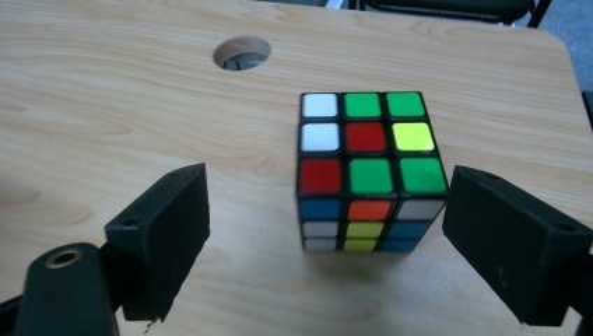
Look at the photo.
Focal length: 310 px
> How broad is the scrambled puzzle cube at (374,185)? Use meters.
0.053 meters
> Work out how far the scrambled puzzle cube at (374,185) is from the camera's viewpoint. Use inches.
4.4 inches
